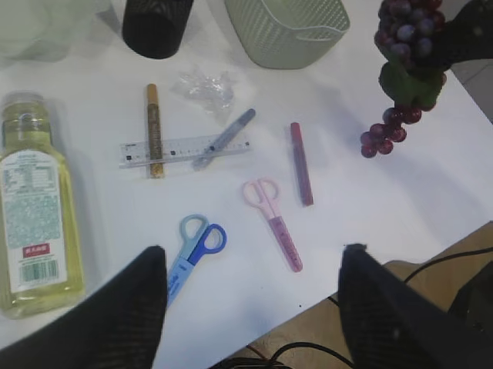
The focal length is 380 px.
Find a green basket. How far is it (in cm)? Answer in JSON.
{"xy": [283, 34], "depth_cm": 51.8}
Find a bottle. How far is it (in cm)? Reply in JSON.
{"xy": [41, 276], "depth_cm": 28.8}
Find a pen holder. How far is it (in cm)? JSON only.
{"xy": [155, 23], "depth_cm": 46.6}
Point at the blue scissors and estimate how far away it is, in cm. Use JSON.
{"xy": [194, 249], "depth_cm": 40.1}
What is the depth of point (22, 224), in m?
0.299
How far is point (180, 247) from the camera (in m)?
0.402
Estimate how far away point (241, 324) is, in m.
0.390
